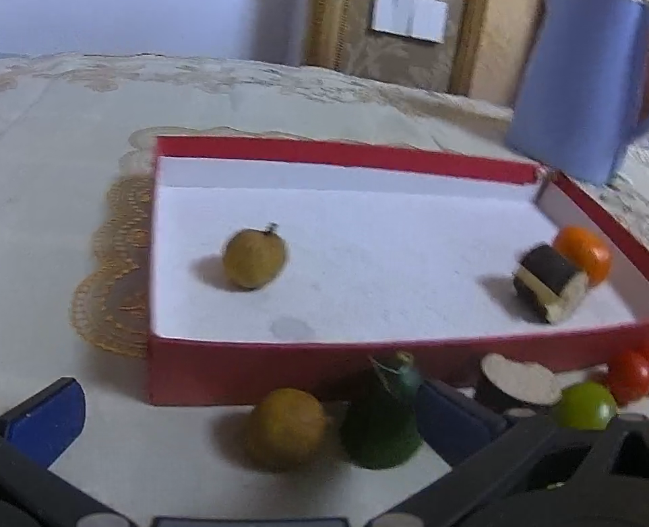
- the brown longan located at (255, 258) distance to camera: 22.2 centimetres
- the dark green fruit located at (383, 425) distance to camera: 15.9 centimetres
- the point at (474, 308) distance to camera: 25.7 centimetres
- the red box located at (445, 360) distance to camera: 18.2 centimetres
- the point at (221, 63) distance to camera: 63.2 centimetres
